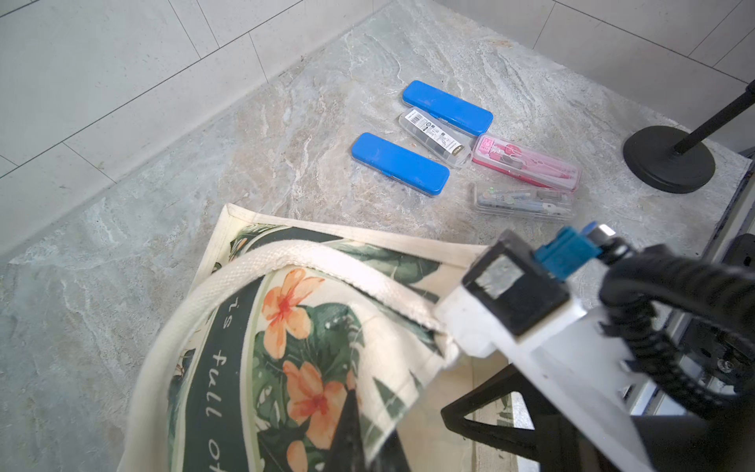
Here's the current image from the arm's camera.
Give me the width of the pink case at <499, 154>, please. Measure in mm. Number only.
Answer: 49
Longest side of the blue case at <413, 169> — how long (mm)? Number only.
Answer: 159
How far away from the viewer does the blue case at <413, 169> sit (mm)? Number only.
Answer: 411
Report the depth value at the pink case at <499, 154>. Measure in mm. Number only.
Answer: 413
